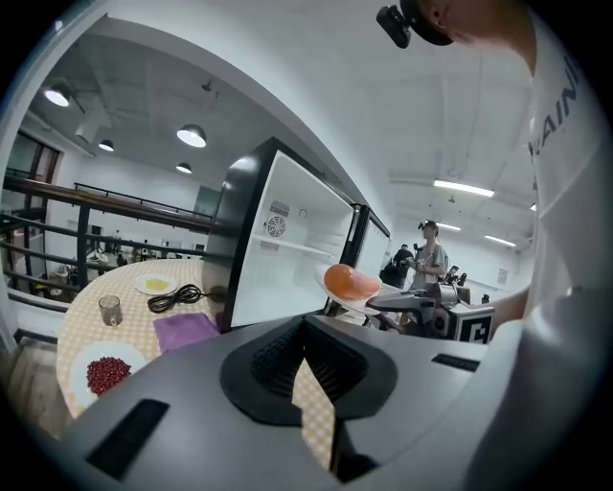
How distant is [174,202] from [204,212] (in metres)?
0.991

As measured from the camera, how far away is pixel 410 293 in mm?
208

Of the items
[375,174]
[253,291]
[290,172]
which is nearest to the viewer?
[290,172]

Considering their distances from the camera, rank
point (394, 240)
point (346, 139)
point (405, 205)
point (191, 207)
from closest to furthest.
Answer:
point (346, 139) < point (191, 207) < point (405, 205) < point (394, 240)

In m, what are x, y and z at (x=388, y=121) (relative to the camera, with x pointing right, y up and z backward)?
(1.472, 2.209, -1.875)

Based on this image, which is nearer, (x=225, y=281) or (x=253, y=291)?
(x=225, y=281)

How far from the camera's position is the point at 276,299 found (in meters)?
0.469

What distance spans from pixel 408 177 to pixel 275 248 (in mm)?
4321

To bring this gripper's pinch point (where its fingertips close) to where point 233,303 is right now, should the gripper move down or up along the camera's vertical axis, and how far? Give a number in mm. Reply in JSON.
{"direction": "down", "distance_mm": 67}

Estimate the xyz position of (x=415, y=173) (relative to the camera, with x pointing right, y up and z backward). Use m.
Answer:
(2.784, 1.847, -2.915)

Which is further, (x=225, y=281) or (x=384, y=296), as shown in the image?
(x=225, y=281)

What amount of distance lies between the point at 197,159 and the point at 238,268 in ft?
16.200

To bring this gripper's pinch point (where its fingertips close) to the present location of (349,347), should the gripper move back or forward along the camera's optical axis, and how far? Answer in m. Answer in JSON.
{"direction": "back", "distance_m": 0.047}

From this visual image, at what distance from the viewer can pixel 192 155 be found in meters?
3.120

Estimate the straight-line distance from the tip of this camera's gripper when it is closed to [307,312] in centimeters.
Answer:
38.7

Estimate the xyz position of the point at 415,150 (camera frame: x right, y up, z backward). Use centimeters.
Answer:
(228.6, 199.6, -224.8)

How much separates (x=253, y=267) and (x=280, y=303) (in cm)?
16.7

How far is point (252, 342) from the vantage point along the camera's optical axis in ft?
0.215

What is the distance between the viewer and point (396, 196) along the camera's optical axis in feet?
13.312

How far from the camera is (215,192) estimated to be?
13.677 ft

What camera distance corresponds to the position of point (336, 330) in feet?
0.265

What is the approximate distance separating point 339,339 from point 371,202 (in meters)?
3.071

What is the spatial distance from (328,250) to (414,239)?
6224mm

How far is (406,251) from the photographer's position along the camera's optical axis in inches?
121.07

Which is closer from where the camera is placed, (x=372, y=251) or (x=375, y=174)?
(x=372, y=251)

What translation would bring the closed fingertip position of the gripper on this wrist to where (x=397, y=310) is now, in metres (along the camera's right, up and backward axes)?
(0.142, -0.050, -0.089)

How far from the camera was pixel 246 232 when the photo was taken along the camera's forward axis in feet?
0.861
